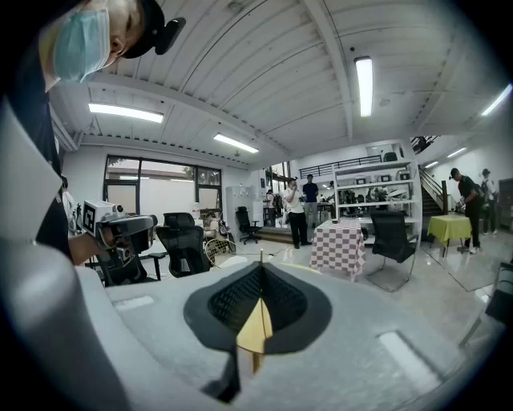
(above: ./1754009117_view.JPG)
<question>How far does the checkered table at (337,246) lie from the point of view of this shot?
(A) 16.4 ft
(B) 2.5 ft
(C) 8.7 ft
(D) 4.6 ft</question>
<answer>D</answer>
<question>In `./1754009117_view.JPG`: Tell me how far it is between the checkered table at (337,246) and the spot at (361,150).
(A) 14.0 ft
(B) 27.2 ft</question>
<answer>B</answer>
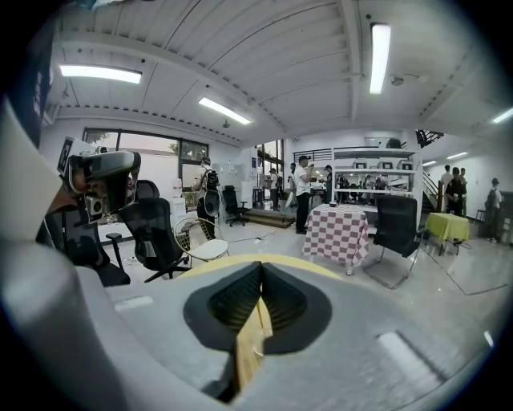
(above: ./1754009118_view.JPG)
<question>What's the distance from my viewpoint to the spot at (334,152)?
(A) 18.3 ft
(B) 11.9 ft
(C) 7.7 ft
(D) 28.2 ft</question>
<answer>C</answer>
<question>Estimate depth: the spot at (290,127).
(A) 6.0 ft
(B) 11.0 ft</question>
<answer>B</answer>
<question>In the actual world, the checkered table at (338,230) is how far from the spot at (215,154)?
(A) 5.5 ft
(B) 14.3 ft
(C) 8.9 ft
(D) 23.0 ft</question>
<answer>B</answer>
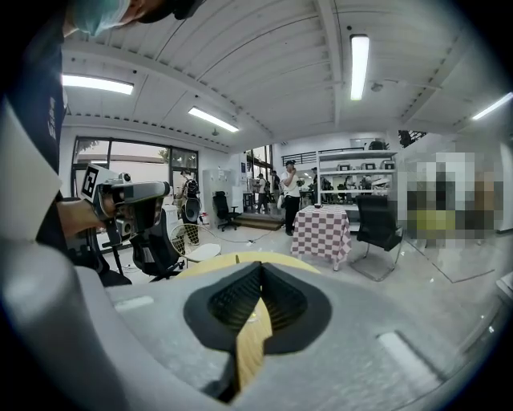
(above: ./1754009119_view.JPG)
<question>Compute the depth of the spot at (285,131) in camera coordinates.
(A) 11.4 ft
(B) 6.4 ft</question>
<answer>A</answer>
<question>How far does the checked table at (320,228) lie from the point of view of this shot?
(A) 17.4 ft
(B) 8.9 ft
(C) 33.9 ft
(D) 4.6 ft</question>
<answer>D</answer>
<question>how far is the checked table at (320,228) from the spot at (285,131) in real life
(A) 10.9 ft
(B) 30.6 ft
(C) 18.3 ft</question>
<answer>A</answer>
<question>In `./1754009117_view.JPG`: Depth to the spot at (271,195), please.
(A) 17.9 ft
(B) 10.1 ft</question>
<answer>A</answer>
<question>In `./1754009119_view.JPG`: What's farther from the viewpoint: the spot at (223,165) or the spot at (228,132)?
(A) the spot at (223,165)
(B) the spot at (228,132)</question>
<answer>A</answer>
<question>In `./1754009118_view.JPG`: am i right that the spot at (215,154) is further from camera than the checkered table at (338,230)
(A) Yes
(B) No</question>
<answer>A</answer>
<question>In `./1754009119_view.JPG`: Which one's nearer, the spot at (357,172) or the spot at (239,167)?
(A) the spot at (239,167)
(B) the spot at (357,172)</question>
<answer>B</answer>
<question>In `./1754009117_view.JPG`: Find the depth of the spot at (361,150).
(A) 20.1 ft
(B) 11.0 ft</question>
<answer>A</answer>
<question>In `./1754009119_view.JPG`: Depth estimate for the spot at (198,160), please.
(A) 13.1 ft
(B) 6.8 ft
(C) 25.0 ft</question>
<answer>A</answer>
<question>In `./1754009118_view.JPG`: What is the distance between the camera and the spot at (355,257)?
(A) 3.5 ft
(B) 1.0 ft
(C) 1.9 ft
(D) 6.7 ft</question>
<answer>A</answer>
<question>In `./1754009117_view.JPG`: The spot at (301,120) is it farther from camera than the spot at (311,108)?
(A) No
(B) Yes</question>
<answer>B</answer>
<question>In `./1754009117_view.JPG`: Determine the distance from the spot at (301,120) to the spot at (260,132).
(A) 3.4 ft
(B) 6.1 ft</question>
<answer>A</answer>
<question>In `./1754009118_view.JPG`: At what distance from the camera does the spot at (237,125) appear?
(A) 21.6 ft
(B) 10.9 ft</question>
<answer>B</answer>
